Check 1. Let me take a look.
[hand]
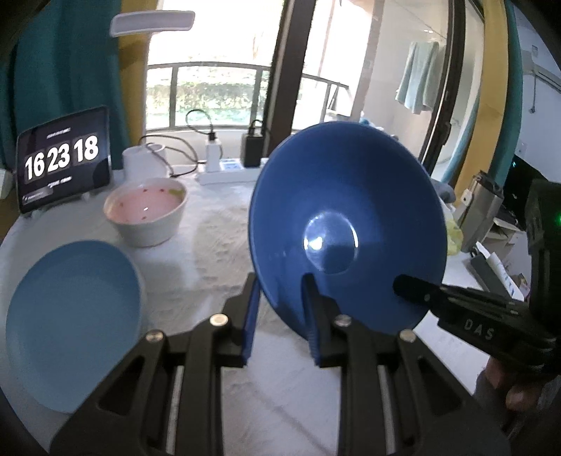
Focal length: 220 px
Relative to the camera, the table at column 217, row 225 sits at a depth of 30 cm.
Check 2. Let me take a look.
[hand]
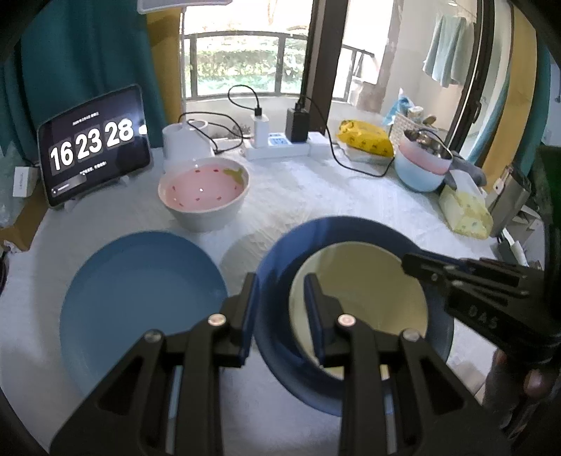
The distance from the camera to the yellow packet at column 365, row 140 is 42 cm.
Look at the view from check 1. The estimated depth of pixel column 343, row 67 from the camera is 179 cm.
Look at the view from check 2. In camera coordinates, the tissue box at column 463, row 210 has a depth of 28 cm.
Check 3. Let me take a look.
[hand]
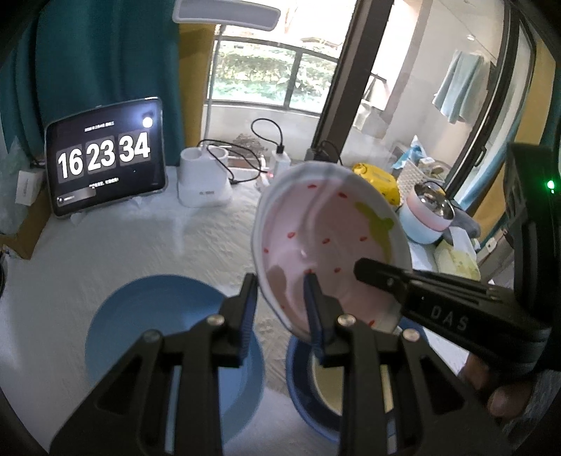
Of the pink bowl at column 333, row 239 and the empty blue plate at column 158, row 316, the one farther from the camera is the empty blue plate.
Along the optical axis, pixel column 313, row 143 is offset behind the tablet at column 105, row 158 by 33 cm.
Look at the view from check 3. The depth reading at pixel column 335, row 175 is 15 cm.
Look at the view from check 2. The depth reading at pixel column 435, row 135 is 39 cm.
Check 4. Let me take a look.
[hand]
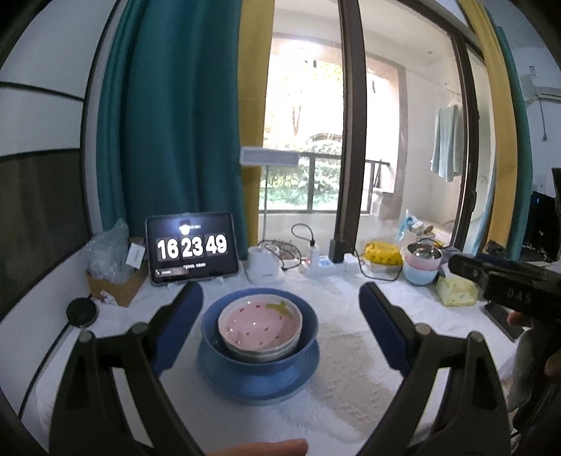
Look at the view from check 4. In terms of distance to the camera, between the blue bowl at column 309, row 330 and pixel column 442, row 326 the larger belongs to pixel column 442, row 326.
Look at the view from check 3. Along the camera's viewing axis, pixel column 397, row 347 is 6 cm out.
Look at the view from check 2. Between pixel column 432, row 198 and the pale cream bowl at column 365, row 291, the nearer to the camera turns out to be the pale cream bowl at column 365, row 291.
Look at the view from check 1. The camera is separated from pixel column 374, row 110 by 197 cm.
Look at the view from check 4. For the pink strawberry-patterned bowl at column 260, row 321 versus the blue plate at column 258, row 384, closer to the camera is the blue plate.
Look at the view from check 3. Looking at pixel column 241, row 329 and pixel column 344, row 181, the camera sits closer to pixel column 241, row 329.
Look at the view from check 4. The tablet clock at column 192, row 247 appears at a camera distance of 53 cm.
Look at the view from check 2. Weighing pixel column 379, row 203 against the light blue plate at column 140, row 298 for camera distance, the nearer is the light blue plate at column 140, row 298.
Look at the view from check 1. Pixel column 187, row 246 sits 26 cm from the camera.
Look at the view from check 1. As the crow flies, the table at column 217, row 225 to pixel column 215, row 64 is 181 cm.
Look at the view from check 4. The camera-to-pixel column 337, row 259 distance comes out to 63 cm.
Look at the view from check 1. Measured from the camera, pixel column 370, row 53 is 152 cm away.
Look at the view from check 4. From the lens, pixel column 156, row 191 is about 53 cm away.
